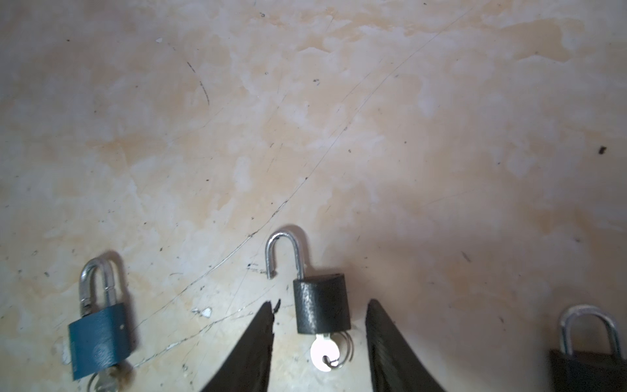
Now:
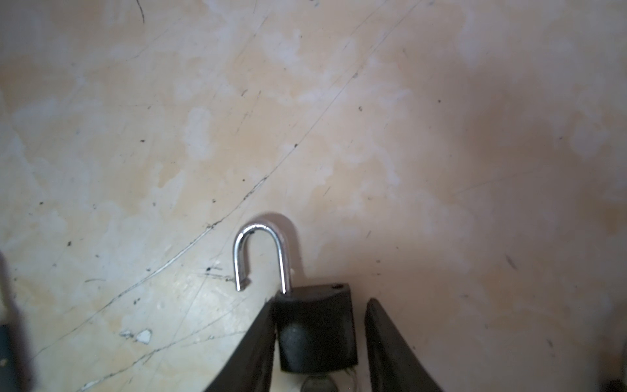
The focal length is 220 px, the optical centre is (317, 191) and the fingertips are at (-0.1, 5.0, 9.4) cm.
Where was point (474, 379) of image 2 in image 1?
[442, 347]
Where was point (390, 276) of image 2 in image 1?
[375, 268]
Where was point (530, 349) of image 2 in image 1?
[485, 324]
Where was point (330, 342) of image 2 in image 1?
[331, 313]
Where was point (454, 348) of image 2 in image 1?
[425, 323]
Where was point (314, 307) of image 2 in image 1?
[318, 287]
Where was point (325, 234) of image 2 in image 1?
[328, 238]
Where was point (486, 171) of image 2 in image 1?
[443, 190]
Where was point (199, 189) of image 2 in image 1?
[243, 210]
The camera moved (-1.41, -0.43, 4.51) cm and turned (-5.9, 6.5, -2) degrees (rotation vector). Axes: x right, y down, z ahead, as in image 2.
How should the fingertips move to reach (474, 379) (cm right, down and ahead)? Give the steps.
Match in image 1: (442, 347)
Lens distortion: small
Corrected for the turn = (442, 347) rotated by (5.9, -6.5, 2) degrees = (400, 312)
Shift in x = 400 - 474 = -74 px
Pixels from centre = 400 - 317 = 83 px
Depth = (focal length * move right - pixels from centre * move ahead) / shift = (220 * (-1.41) - 83 * 4.51) / (-74) = (-310.2 - 374.33) / (-74) = -684.53 / (-74) = 9.3 cm
Right of the camera ≈ 6.6 cm
Down from the camera ≈ 7.4 cm
Offset = (right, down, depth) - fingertips = (6.6, 7.4, 9.3) - (-0.1, 5.0, 9.4) = (6.7, 2.4, -0.1) cm
Between the fingers? no
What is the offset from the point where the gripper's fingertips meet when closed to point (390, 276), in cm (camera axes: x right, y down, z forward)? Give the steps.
Match in image 1: (375, 268)
Lens distortion: small
Corrected for the turn = (375, 268) rotated by (5.9, -6.5, 2) degrees = (345, 243)
Shift in x = 345 - 390 = -45 px
Pixels from centre = 345 - 317 = 28 px
Depth = (focal length * move right - pixels from centre * move ahead) / shift = (220 * (-1.41) - 28 * 4.51) / (-45) = (-310.2 - 126.28) / (-45) = -436.48 / (-45) = 9.7 cm
Right of the camera ≈ 3.2 cm
Down from the camera ≈ 3.5 cm
Offset = (right, down, depth) - fingertips = (3.2, 3.5, 9.7) - (-0.1, 5.0, 9.4) = (3.3, -1.5, 0.3) cm
Between the fingers? maybe
